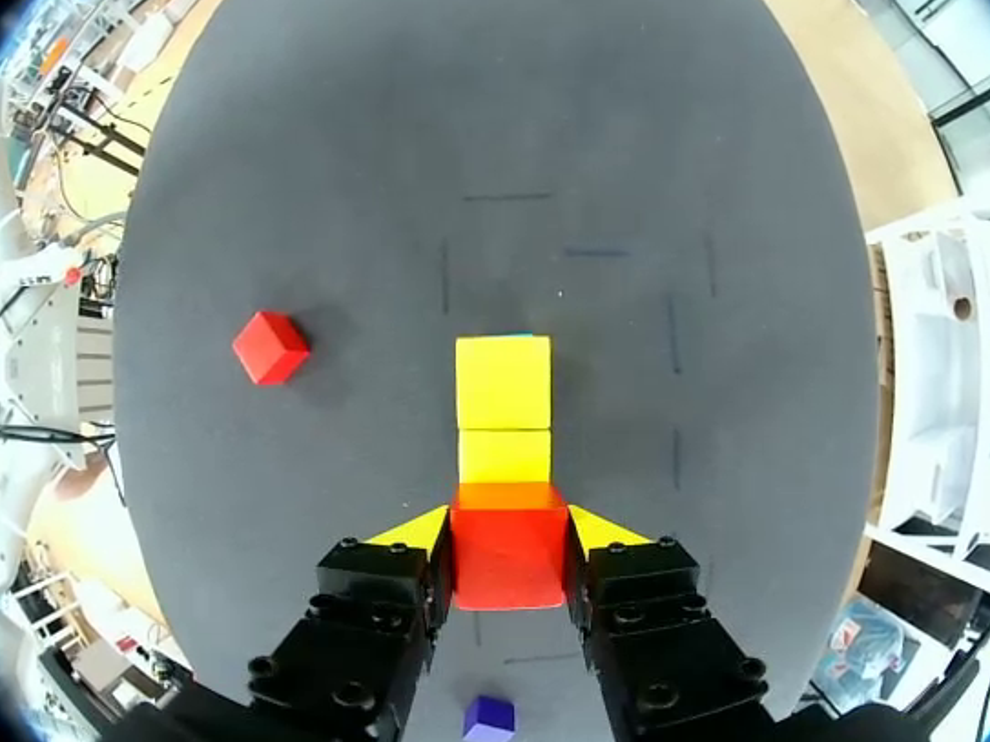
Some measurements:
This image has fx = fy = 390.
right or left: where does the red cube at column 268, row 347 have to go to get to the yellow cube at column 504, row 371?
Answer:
Right
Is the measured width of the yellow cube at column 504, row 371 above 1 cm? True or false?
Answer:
True
